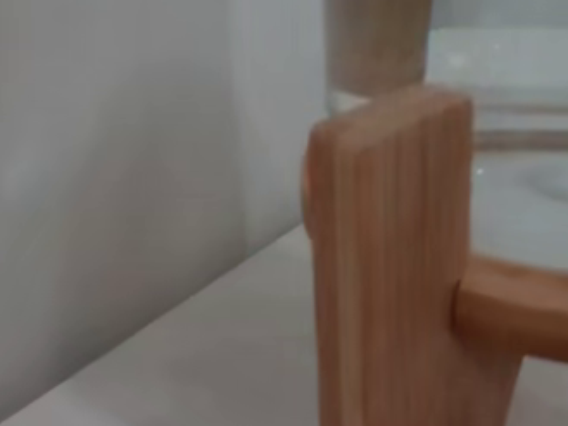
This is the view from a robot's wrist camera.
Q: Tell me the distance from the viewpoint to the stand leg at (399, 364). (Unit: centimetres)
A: 21.8 centimetres
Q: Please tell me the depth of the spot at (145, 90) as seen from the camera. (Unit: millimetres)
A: 374 millimetres
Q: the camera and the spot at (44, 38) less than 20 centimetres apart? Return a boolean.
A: False
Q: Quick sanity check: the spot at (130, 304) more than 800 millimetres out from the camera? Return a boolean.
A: False
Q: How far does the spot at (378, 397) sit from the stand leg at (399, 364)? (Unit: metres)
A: 0.008 metres
